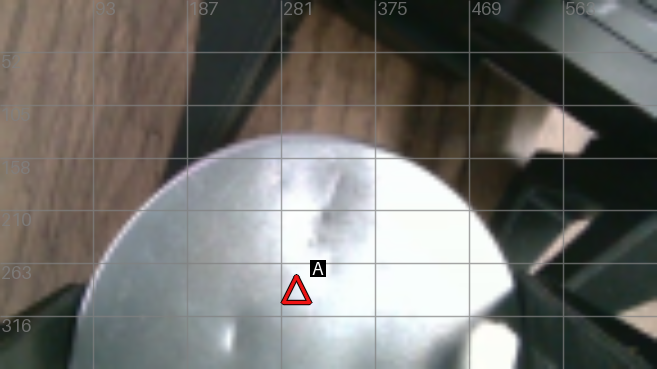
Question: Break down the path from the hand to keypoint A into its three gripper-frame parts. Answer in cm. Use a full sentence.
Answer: In the end effector's own frame, reaching keypoint A takes a move of 0.1 cm to the left, 1.3 cm up and 0.8 cm back.

